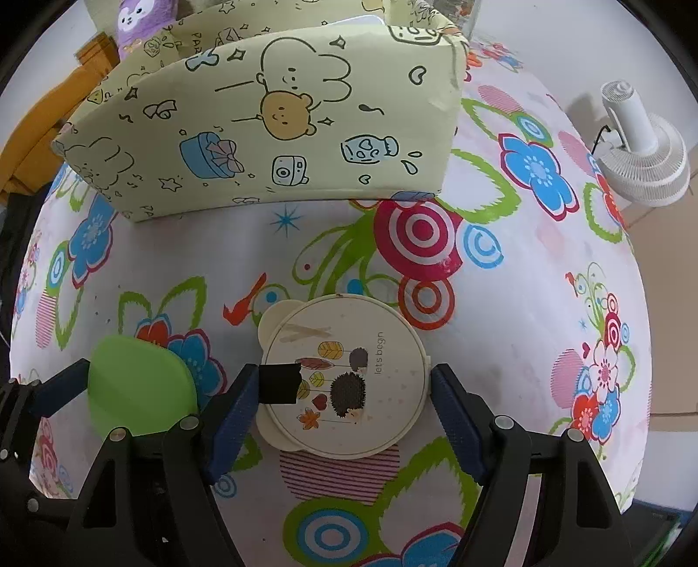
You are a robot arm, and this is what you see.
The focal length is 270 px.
Compute the depth difference, the surface at <521, 210> minus the surface at <232, 386>. Answer in cm. Leave out the unit.
5.3
Compute the depth difference, the surface at <128, 259> minus the surface at <478, 425>. Answer in cm. Leave out the unit.
7.0
Compute the depth difference, the surface at <281, 291> minus the surface at <414, 107>. Answer in cm. Leave out the unit.
5.7
Work out how far the surface at <525, 411> is from the camera's viewpoint. Answer in cm. Leave out the unit.
11.6
Based on this photo, what's the distance between the surface at <414, 107> and the surface at <232, 386>? Answer in cm. Leave out the unit.
12.5
Please compute the straight-line distance between the surface at <281, 291> and the surface at <525, 411>. Answer in cm. Leave out the unit.
15.0
